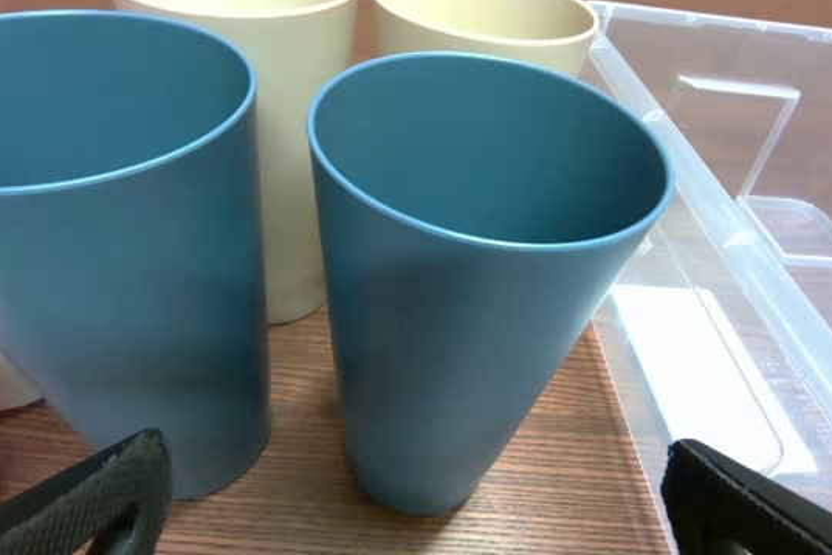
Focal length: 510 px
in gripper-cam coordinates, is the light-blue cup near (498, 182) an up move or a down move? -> up
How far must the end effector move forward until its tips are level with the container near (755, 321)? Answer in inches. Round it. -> 3
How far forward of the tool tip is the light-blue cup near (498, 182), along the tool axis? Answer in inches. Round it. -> 4
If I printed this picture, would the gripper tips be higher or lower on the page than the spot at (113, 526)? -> higher
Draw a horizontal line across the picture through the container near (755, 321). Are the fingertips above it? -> no
